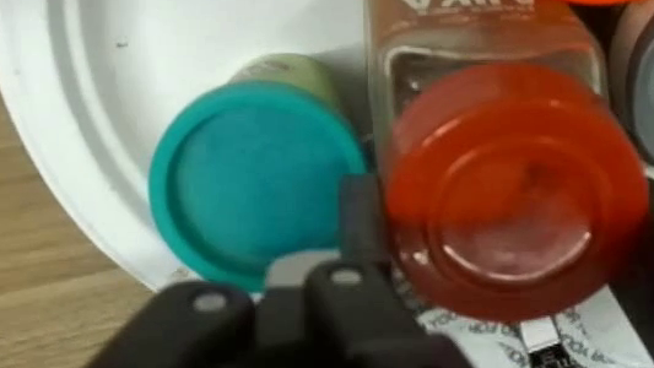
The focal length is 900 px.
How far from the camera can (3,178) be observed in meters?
0.266

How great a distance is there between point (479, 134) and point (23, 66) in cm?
13.4

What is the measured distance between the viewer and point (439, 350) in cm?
10.3

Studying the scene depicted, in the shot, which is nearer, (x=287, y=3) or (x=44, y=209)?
(x=287, y=3)

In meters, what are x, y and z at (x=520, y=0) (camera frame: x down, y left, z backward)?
(-0.037, -0.039, -0.178)

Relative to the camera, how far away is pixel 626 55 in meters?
0.186

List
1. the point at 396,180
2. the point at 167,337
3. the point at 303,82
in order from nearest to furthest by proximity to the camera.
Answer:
the point at 167,337, the point at 396,180, the point at 303,82

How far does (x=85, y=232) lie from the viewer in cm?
25.2

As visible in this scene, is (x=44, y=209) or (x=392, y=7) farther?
(x=44, y=209)

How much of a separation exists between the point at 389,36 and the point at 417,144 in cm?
3.5

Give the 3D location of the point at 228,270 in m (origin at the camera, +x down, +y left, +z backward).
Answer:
(0.020, 0.023, -0.212)

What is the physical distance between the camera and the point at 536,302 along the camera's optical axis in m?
0.154

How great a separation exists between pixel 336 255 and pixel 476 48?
5.0 cm

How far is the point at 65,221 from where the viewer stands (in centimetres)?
27.4

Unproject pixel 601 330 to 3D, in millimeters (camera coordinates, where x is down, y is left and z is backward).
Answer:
(29, -56, -185)

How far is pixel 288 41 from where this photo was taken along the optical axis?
245 mm

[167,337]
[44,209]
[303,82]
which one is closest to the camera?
[167,337]

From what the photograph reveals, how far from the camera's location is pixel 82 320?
29.2cm

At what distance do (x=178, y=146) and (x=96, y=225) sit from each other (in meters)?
0.063

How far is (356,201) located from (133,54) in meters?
0.113

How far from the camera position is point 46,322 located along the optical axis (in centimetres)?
29.2

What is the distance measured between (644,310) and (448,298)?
0.034 metres

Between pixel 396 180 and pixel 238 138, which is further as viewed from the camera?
pixel 238 138
